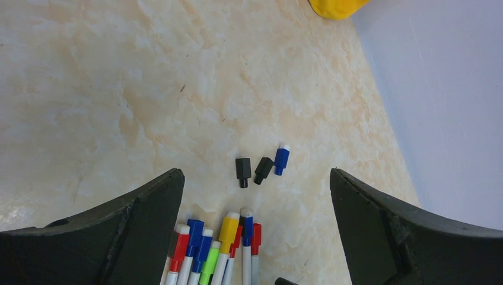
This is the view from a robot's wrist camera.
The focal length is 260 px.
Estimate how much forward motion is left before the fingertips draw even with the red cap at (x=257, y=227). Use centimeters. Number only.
3.4
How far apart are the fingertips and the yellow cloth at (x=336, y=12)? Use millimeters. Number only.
361
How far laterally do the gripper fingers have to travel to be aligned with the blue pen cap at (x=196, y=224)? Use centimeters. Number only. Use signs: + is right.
-5.6
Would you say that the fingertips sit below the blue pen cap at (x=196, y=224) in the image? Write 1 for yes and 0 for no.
0
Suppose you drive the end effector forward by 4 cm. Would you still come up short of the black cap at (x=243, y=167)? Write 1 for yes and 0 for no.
1
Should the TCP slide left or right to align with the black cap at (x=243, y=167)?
left
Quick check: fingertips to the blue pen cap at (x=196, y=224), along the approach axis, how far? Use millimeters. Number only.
16
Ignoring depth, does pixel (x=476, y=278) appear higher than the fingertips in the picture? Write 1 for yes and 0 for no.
0
